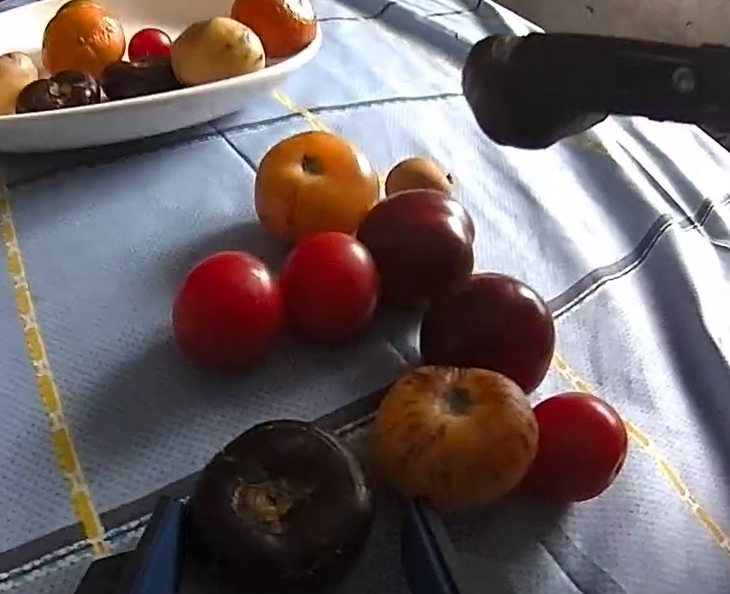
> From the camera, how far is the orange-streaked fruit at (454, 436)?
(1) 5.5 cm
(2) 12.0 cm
(2) 12.0 cm
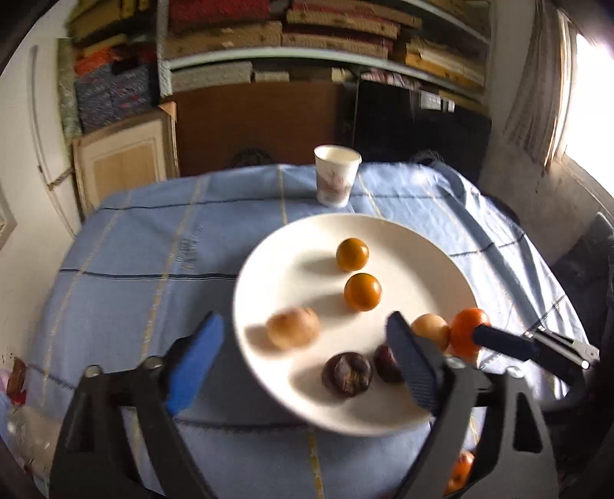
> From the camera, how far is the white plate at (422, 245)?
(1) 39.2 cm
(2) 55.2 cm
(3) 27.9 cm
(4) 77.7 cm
(3) 27.9 cm
